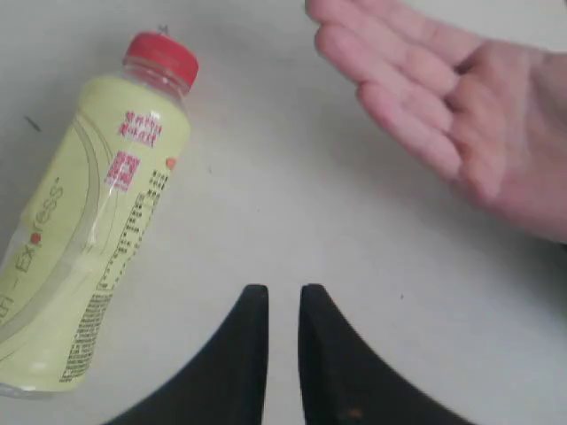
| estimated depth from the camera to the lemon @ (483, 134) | Not in this picture. |
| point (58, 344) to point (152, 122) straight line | 11.8 centimetres. |
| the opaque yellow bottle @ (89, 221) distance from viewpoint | 21.5 centimetres. |
